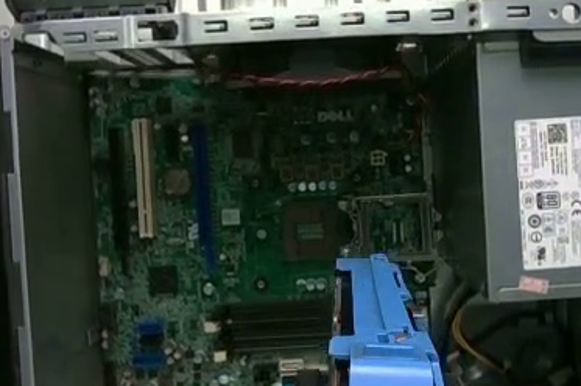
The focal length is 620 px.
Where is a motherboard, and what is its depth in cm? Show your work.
Location: (235, 187)
Opposite edges: (99, 238), (435, 226)
Apparent span = √((435 − 99)² + (238 − 226)²) = 336 px
Real span ≈ 24.5 cm
Depth = focal length × real span ÷ apparent span = 620 × 24.5 ÷ 336 = 45.2 cm
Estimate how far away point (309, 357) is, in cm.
45.3
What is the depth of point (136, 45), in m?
0.297
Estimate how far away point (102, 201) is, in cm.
45.0
